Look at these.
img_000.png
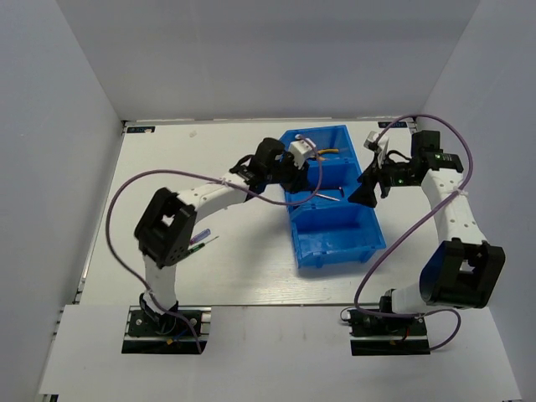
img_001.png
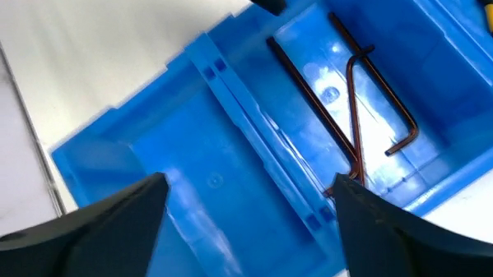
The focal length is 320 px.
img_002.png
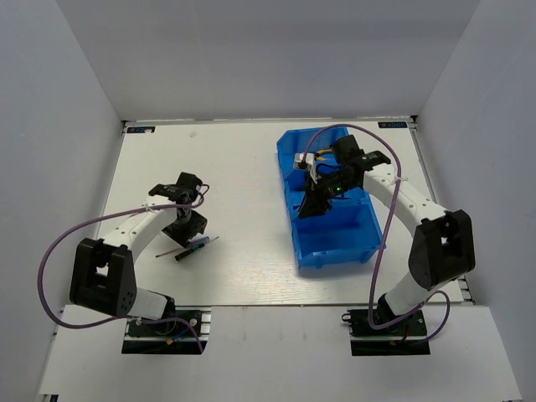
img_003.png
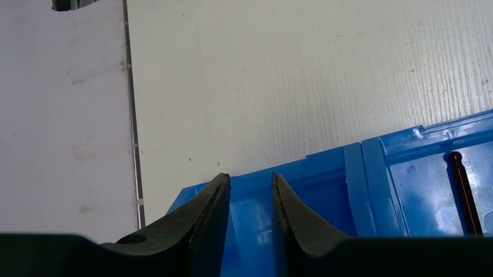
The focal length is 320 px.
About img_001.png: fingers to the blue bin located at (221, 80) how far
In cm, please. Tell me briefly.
12cm in a straight line.

